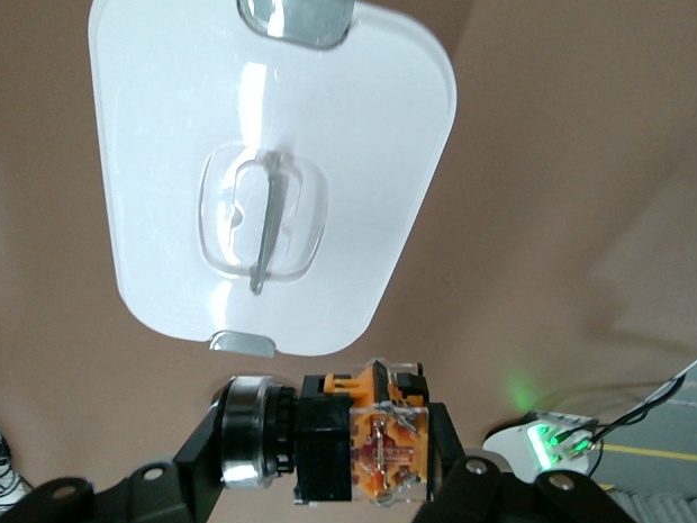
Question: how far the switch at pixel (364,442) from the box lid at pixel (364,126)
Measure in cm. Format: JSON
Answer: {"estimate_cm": 22.7}

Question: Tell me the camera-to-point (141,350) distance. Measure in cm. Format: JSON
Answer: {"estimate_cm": 69.8}

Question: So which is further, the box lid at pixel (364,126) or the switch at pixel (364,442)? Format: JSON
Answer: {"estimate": "box lid"}

